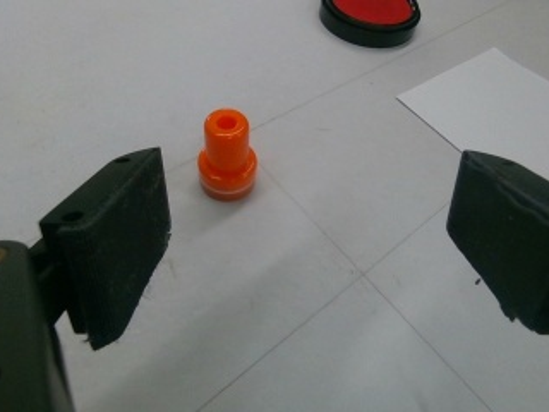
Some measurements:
camera to the spot at (11, 90) distance pls -> approximately 19.3 cm
The spot at (453, 280) and the spot at (11, 90): distance? -> approximately 23.2 cm
The spot at (42, 96) — depth? -> approximately 19.3 cm
Could you check if the spot at (453, 280) is closer to the camera than 20 cm? -> yes
how far away is the spot at (246, 356) from the camera in this shot -> approximately 13.1 cm
Can you tell how far the spot at (501, 105) is from the camera? -> approximately 22.0 cm
From this vantage point, how far off is the spot at (143, 375)? -> approximately 12.5 cm
